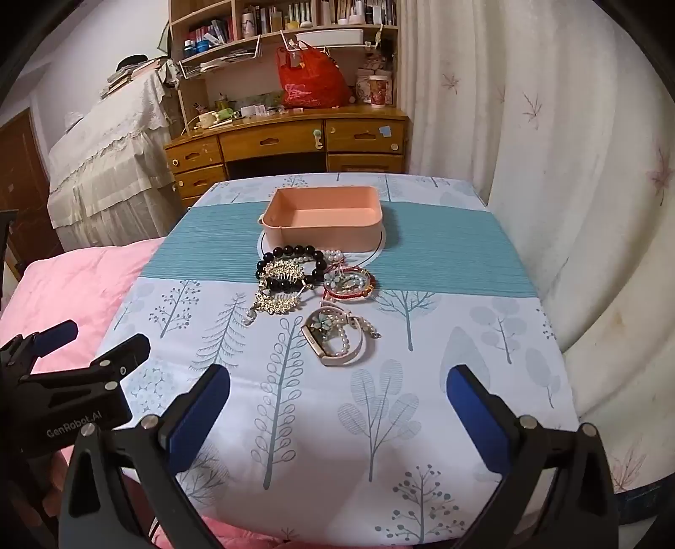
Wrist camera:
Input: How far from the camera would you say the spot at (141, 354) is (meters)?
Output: 0.128 m.
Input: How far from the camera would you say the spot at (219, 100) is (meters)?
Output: 1.155 m.
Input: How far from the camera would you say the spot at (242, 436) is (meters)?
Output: 0.207 m.
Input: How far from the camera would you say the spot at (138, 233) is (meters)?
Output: 1.234 m.
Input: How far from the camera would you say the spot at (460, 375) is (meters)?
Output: 0.096 m.
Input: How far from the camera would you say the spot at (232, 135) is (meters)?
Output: 0.958 m.
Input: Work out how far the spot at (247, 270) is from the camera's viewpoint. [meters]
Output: 0.362 m.
